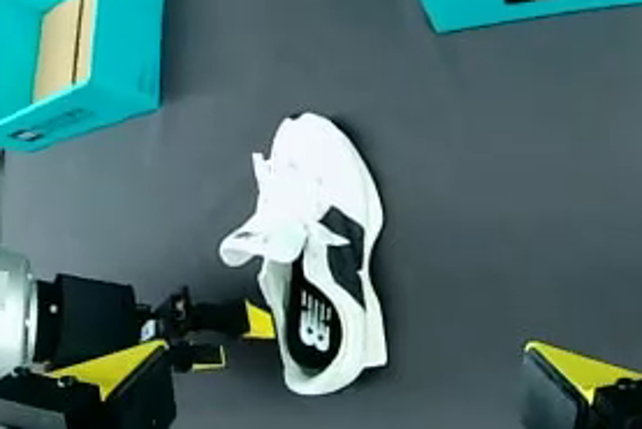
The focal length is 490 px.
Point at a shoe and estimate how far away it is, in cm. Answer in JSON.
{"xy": [316, 223], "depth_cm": 46.5}
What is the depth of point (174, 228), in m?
0.625
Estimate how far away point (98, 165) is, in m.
0.699
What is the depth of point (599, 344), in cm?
42.4
